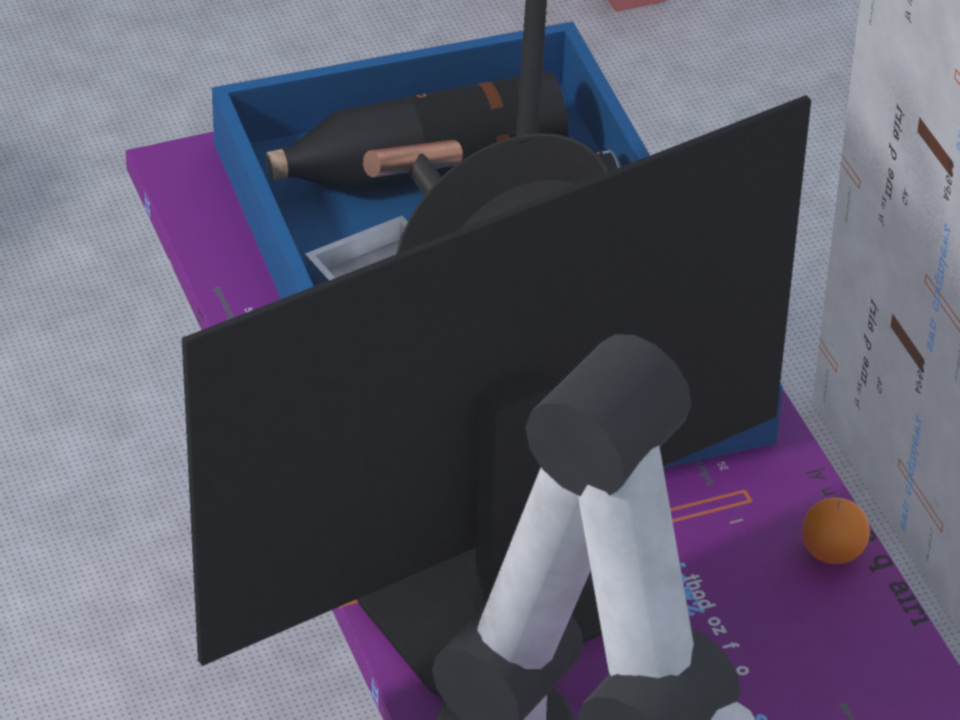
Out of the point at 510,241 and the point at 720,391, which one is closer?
the point at 510,241

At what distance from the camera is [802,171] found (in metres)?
3.00

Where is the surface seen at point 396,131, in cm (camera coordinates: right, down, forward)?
(-8.6, -23.4, 351.9)

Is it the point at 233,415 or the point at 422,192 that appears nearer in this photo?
the point at 233,415

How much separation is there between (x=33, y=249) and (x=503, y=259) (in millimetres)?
1735

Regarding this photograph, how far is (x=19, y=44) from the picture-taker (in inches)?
189.12

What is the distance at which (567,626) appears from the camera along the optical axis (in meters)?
2.93

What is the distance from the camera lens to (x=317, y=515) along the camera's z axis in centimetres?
292.3

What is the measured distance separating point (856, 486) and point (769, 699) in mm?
1150

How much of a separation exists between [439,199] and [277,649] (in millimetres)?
780

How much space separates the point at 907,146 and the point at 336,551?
3.729ft

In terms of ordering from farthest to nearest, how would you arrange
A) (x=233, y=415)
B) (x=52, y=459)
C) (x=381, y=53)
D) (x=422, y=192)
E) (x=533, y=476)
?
(x=381, y=53) > (x=52, y=459) > (x=422, y=192) > (x=533, y=476) > (x=233, y=415)

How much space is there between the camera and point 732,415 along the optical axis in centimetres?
316.6

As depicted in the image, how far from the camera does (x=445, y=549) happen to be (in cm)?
305.0

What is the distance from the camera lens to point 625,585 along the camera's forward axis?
105.05 inches

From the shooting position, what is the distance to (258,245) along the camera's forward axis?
350.6 centimetres

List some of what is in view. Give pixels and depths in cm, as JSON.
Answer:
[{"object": "bottle", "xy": [412, 125], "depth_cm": 352.4}]

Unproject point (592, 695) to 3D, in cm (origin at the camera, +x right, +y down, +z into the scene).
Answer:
(8.8, 26.3, 268.8)
